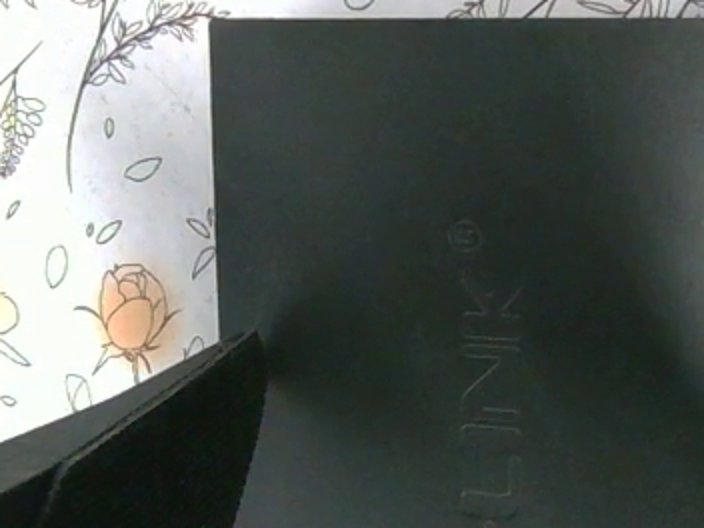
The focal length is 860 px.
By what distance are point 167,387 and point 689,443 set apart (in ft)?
0.267

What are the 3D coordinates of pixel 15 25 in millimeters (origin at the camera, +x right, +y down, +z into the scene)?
(-69, -51, 197)

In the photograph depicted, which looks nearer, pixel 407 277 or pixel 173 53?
pixel 407 277

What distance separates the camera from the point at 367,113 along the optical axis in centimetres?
14.7

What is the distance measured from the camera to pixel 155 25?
0.185m

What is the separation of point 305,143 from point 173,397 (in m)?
0.053

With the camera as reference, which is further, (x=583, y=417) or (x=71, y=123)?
(x=71, y=123)

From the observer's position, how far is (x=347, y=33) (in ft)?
0.479

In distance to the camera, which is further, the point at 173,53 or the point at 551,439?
the point at 173,53

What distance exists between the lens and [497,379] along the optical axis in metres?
0.146

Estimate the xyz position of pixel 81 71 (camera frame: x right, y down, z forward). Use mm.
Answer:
(-55, -41, 193)

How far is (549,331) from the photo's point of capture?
0.463ft

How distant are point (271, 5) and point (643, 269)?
0.092m

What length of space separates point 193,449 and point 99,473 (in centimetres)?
2.5

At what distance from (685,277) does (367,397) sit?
59 mm

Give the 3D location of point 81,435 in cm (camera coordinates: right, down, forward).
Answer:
(-2.9, 1.9, 10.4)

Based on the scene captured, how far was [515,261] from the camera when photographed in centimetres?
14.2

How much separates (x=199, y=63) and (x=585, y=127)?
0.086 meters

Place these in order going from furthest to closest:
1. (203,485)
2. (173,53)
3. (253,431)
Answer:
(173,53) → (253,431) → (203,485)

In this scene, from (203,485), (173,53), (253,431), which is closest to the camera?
(203,485)

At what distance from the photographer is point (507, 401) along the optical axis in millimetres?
146

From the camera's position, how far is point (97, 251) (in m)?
0.199

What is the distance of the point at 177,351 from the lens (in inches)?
7.75
